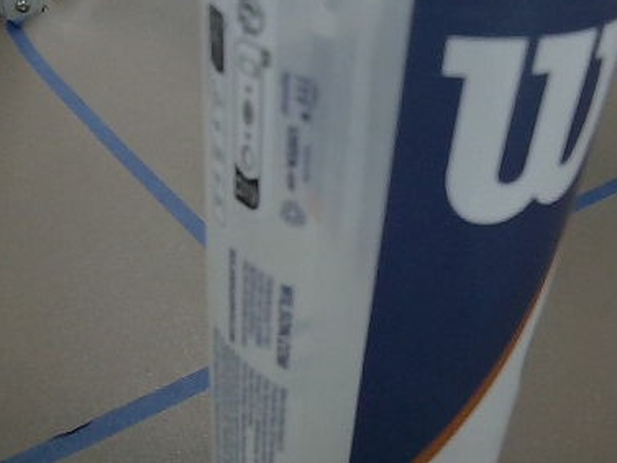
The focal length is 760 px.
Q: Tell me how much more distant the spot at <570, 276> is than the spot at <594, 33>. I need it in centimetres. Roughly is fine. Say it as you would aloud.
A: twenty-six centimetres
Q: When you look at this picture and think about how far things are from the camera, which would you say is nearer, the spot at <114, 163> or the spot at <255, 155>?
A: the spot at <255, 155>
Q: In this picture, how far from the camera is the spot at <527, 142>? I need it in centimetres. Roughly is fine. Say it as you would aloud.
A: eleven centimetres
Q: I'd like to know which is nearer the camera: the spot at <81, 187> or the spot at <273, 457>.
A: the spot at <273, 457>
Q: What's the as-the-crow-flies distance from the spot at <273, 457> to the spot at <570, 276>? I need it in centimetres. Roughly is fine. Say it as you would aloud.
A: twenty-five centimetres
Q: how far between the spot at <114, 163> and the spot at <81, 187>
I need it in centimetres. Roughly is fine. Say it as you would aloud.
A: three centimetres
